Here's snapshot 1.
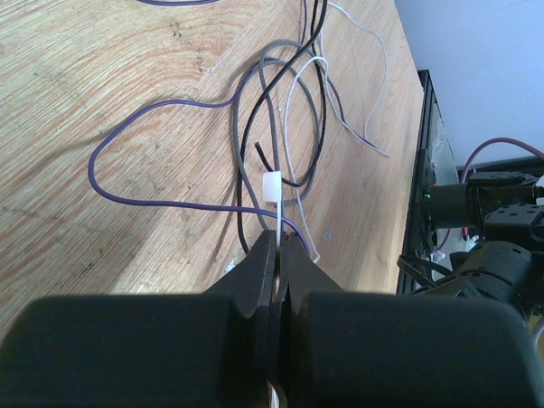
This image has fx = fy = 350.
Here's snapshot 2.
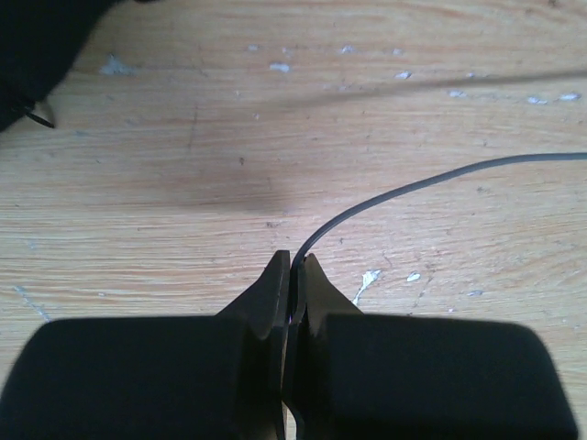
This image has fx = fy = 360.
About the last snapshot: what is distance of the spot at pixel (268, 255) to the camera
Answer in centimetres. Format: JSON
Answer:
{"result_cm": 18.1}
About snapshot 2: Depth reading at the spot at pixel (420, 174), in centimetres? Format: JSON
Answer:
{"result_cm": 17.1}
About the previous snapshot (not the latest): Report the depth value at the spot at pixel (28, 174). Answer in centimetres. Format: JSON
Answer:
{"result_cm": 12.2}
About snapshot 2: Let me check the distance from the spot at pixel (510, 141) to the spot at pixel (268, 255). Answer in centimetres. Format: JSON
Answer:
{"result_cm": 12.8}
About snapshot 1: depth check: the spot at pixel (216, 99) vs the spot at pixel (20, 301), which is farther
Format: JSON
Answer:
{"result": "spot at pixel (216, 99)"}
